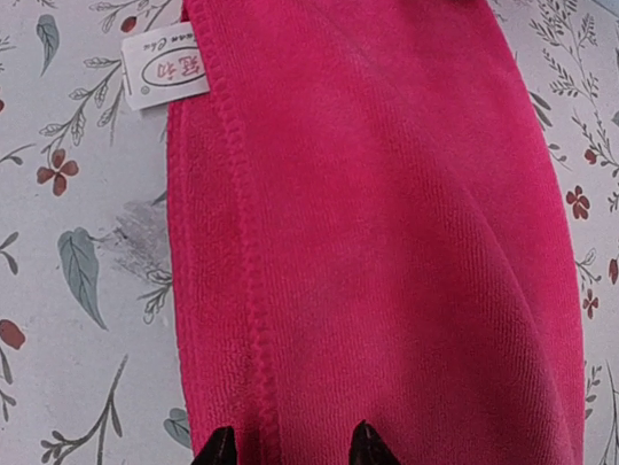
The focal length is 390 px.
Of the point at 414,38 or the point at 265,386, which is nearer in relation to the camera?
the point at 265,386

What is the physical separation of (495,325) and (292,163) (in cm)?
7.7

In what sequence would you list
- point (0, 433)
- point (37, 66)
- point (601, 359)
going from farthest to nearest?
point (601, 359), point (37, 66), point (0, 433)

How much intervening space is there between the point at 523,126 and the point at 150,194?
0.141 meters

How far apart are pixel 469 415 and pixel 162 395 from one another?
9.3 cm

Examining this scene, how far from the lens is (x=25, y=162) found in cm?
10.5

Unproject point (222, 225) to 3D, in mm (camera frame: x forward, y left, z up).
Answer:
(111, 25, 2)

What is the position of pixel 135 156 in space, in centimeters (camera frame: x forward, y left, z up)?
(11.4, 5.5, 2.4)

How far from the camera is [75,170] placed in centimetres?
10.9

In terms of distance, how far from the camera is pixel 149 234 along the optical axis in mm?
110

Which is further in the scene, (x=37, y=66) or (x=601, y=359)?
(x=601, y=359)

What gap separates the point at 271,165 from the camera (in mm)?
114

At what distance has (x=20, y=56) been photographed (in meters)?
0.111

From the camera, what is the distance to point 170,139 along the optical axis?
0.378 ft

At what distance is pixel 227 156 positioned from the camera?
116mm

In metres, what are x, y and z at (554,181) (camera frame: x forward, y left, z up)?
(0.133, -0.097, 0.020)

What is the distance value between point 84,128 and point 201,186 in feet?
0.155

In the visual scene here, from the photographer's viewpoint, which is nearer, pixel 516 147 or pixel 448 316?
pixel 448 316

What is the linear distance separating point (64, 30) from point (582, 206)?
0.763 ft

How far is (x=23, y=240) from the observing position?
10.1cm

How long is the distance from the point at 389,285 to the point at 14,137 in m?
0.134

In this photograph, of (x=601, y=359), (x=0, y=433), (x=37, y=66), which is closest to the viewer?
(x=0, y=433)

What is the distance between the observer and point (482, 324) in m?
0.105
